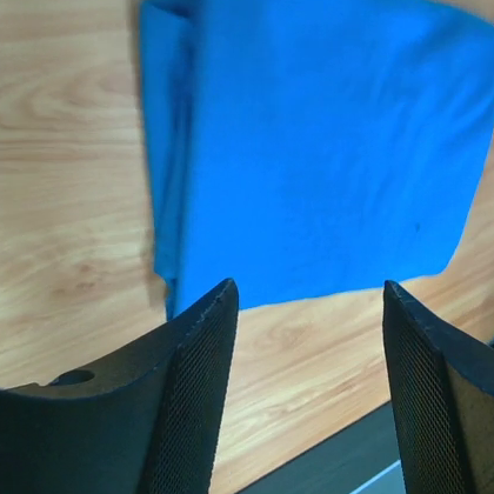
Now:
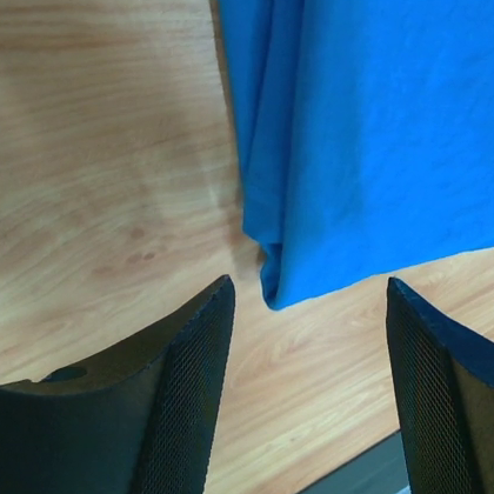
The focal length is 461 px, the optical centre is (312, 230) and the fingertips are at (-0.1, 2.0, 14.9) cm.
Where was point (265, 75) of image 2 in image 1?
[170, 180]
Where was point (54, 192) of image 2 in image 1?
[38, 237]
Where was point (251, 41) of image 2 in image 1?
[163, 160]
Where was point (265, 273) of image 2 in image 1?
[167, 302]
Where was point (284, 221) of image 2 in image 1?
[178, 262]
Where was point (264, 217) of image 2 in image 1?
[167, 262]
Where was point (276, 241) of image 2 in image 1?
[174, 277]
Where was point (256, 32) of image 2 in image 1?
[166, 155]
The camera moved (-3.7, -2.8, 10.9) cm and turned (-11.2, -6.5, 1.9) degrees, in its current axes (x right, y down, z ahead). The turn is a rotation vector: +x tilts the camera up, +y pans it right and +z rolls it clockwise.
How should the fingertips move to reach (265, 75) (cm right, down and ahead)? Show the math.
In image 1: (170, 180)
Lens distortion: small
With the camera's turn undone = (170, 180) rotated by (11.2, 6.5, -1.9) degrees = (218, 92)
Disparity in x = 218 - 265 = -47 px
Pixels from centre = 218 - 312 = -94 px
Depth = (focal length · move right - pixels from centre · move ahead) / disparity = (461 · (-3.7) - (-94) · 10.9) / (-47) = (-1705.7 - (-1024.6)) / (-47) = -681.1 / (-47) = 14.5 cm
Right of the camera = (x - centre x) · depth / focal length = (265 - 312) · 14.5 / 461 = -1.5 cm
Down from the camera = (y - centre y) · depth / focal length = (75 - 230) · 14.5 / 461 = -4.9 cm
Offset = (right, down, depth) - fingertips = (-1.5, -4.9, 14.5) - (-0.1, 2.0, 14.9) = (-1.4, -6.9, -0.4) cm
Is that point where the fingertips would close? no
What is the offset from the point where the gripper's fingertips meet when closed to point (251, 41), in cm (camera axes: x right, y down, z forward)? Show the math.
In image 1: (163, 160)
Lens distortion: too large to triangulate
Depth ≈ 13.5 cm
Right of the camera = (x - centre x) · depth / focal length = (251 - 312) · 13.5 / 461 = -1.8 cm
Down from the camera = (y - centre y) · depth / focal length = (41 - 230) · 13.5 / 461 = -5.5 cm
Offset = (right, down, depth) - fingertips = (-1.8, -5.5, 13.5) - (-0.1, 2.0, 14.9) = (-1.7, -7.5, -1.4) cm
Is that point where the fingertips would close? no
